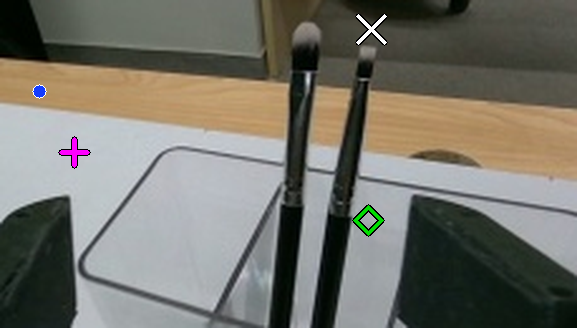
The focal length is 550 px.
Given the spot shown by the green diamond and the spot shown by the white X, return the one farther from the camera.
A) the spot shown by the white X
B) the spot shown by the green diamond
A) the spot shown by the white X
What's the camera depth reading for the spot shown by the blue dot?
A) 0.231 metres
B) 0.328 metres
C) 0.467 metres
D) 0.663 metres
C) 0.467 metres
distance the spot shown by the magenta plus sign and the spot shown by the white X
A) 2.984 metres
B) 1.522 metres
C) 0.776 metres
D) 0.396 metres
B) 1.522 metres
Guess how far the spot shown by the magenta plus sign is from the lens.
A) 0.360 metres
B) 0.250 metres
A) 0.360 metres
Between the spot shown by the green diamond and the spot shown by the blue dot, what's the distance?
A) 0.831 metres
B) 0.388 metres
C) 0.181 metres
B) 0.388 metres
